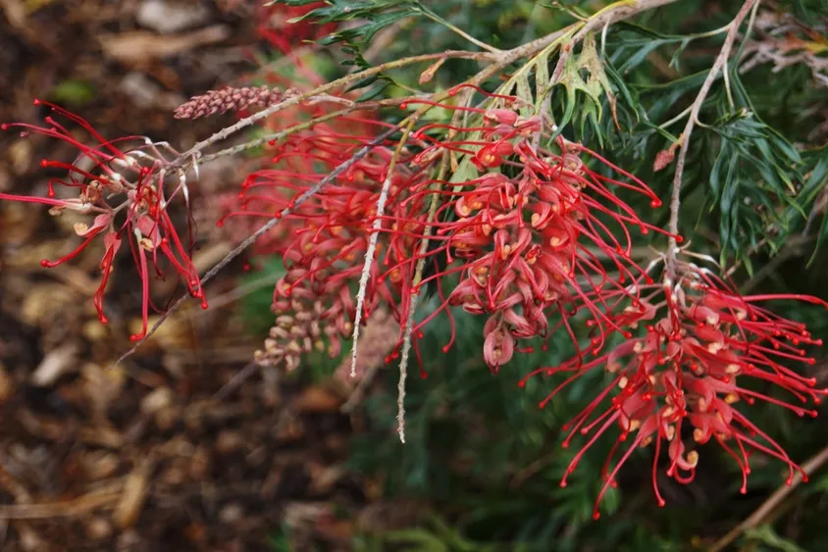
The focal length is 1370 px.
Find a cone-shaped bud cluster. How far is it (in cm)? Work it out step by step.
Location: (527, 229)
Opposite edges: (427, 129), (611, 322)
Size in pixels = √((611 − 427)² + (322 − 129)²) = 267 px
True size ≈ 8.2 cm
Depth = focal length × true size ÷ size in pixels = 1370 × 8.2 ÷ 267 = 42.1 cm
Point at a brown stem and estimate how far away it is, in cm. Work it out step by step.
Location: (260, 232)
Opposite edges: (113, 366), (397, 126)
Size in pixels = √((397 − 113)² + (366 − 126)²) = 372 px
True size ≈ 11.3 cm
Depth = focal length × true size ÷ size in pixels = 1370 × 11.3 ÷ 372 = 41.6 cm
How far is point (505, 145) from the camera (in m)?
0.413
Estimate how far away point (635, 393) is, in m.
0.456
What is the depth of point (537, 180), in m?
0.411
